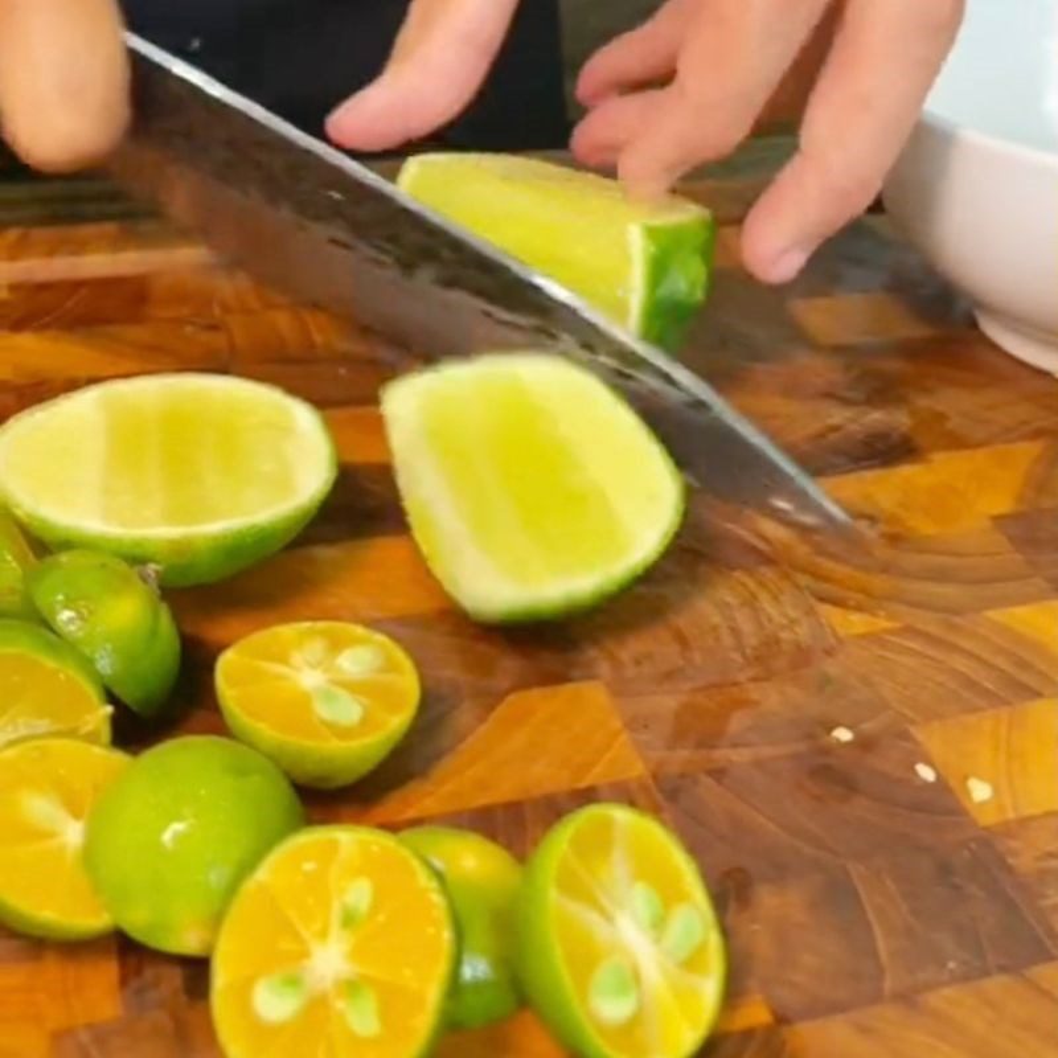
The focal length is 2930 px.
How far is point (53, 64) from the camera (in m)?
0.48
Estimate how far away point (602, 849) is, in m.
0.43
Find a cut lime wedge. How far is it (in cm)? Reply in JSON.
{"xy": [578, 233], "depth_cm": 54.5}
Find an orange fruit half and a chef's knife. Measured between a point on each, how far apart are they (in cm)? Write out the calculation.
Orange fruit half: pixel (319, 698), depth ≈ 45.6 cm
Chef's knife: pixel (418, 273), depth ≈ 53.1 cm
Gap across the image ≈ 7.4 cm
Depth gap = 53.1 - 45.6 = 7.5 cm
Total distance = sqrt(gap across the image^2 + depth gap^2) = sqrt(7.4^2 + 7.5^2) = 10.5 cm
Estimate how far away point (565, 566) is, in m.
0.49
